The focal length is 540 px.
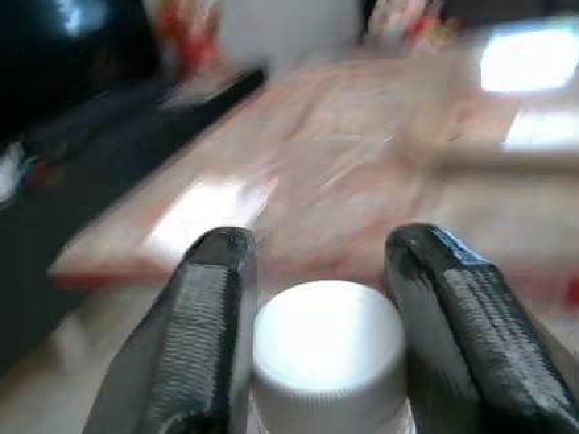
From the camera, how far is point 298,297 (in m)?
0.10

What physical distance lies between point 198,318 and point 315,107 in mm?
737

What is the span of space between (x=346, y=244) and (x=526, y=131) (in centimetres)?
23.8

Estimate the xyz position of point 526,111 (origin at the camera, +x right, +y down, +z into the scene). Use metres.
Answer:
(0.258, -0.115, 0.582)

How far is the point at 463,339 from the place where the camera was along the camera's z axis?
64 millimetres

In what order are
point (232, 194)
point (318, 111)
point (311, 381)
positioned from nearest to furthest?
point (311, 381) < point (232, 194) < point (318, 111)

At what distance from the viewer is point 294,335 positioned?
0.293ft

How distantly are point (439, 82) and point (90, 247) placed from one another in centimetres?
56.2

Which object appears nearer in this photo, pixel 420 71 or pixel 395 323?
pixel 395 323

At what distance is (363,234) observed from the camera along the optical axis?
41.2cm

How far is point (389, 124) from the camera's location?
2.108ft

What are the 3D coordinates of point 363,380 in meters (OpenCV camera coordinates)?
(0.011, 0.024, 0.080)

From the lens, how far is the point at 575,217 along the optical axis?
1.253ft

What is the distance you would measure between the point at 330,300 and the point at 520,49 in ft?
3.14

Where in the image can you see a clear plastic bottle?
(329,418)

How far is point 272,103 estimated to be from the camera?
856 millimetres

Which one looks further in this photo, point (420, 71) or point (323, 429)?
point (420, 71)

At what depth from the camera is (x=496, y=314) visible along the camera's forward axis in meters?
0.07
